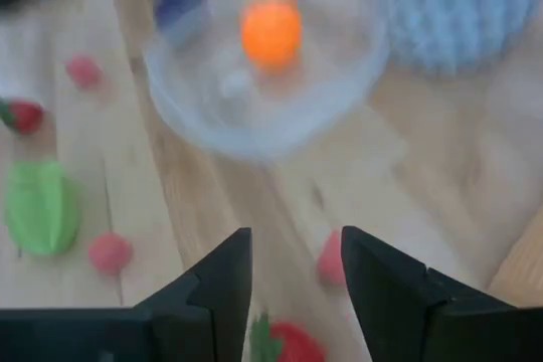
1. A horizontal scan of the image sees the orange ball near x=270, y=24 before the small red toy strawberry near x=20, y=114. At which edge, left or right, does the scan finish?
left
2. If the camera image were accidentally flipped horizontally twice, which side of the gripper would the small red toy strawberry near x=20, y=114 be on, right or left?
left
